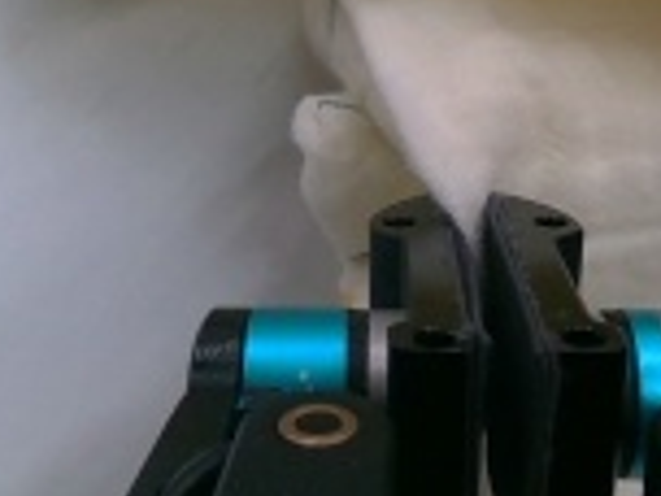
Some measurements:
1. From the viewpoint of this shot, is the point at (93, 271) under 31cm away? Answer yes or no.
Yes.
2. Under 6cm from the camera, the point at (497, 106)? Answer yes or no.
No.
3. Depth to the point at (476, 102), please. Round it. Use a full sentence.
The photo places the point at (476, 102) at a depth of 13cm.
4. Where along the depth axis is the point at (76, 167), counting from the camera? Round it. Use a full sentence.
Along the camera's viewing axis, the point at (76, 167) is 15cm out.
5. What's the distance to the point at (241, 58) from the camera position? Round it. Use a full sentence.
From the viewpoint of this photo, the point at (241, 58) is 16cm away.
6. Compute the depth of the point at (58, 36) in camera coordinates. Round it. Use a full sentence.
The point at (58, 36) sits 16cm from the camera.
7. How far is it from the point at (93, 271) over to the point at (497, 106)? Round it. Use a full sentence.
The vector from the point at (93, 271) to the point at (497, 106) has a length of 6cm.
